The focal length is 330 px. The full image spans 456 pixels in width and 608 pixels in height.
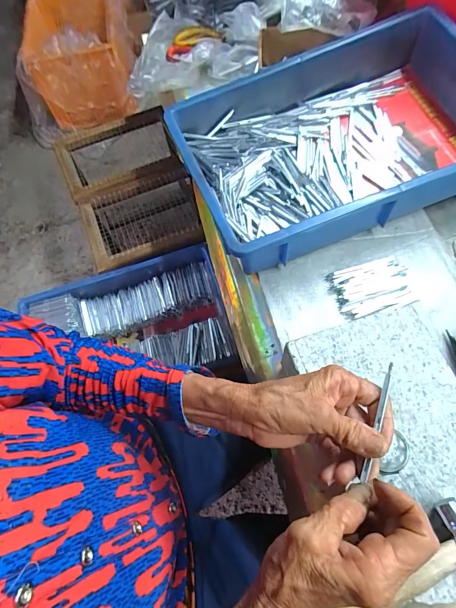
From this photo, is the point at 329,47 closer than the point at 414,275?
No

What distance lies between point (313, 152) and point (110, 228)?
718mm

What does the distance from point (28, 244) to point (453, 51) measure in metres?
1.339

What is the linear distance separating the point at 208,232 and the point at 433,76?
0.411m

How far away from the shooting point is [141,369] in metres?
0.281

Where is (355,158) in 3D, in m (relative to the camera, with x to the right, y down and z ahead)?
(0.197, -0.213, 0.539)

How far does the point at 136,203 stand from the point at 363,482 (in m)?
1.133

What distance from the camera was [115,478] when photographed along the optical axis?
256mm

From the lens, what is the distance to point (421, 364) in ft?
1.013

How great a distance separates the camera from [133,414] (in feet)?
0.955

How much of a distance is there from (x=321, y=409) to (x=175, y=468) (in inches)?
9.25

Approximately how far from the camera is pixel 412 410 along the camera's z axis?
0.946 feet

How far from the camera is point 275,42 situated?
2.078 ft

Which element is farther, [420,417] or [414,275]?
[414,275]

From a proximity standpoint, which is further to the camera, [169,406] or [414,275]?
[414,275]

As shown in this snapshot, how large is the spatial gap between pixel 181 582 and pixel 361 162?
0.603 metres

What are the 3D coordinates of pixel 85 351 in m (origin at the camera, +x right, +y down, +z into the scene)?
(-0.128, 0.046, 0.298)

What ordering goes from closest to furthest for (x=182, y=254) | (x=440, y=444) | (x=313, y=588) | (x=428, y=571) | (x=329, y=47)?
(x=313, y=588)
(x=428, y=571)
(x=440, y=444)
(x=329, y=47)
(x=182, y=254)

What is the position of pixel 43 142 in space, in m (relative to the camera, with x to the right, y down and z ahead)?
(-0.833, -0.701, 1.683)

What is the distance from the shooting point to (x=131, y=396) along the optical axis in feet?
0.918

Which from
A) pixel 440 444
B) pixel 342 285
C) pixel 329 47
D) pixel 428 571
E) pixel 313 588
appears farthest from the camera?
pixel 329 47

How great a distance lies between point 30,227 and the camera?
53.60 inches

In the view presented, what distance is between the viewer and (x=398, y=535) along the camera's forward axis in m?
0.165
